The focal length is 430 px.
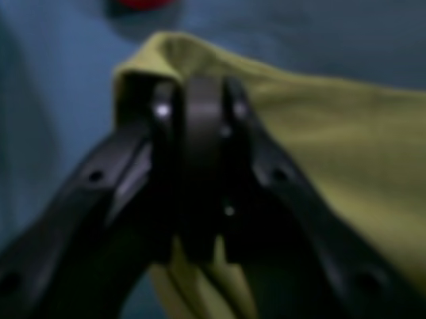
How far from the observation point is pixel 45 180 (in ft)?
0.744

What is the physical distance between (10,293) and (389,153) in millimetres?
185

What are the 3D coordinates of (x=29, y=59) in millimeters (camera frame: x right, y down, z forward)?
(-106, -58, 244)

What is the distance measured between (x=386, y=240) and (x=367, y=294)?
143mm

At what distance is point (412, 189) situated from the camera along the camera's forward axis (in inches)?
7.99

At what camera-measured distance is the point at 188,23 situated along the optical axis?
9.92 inches

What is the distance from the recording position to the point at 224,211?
4.00 inches

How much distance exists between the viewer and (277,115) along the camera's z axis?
0.212 meters

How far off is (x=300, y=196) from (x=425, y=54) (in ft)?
0.689

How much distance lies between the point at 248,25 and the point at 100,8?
8.9 cm

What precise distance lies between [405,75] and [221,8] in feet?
0.367

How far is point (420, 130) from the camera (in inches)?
8.32

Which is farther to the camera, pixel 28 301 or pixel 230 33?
pixel 230 33

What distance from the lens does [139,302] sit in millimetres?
212

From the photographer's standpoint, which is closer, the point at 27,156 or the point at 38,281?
the point at 38,281

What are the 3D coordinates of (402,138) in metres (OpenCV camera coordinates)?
(0.091, -0.010, 0.210)

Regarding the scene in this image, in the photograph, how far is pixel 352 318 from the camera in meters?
0.059

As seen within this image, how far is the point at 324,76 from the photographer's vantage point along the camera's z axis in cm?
24.5

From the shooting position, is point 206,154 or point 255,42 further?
point 255,42

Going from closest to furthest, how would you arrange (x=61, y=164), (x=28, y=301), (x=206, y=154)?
(x=28, y=301), (x=206, y=154), (x=61, y=164)

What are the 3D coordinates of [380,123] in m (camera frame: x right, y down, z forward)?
(0.081, -0.018, 0.213)

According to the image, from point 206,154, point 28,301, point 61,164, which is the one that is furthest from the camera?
point 61,164

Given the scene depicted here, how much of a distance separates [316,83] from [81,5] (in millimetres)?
145
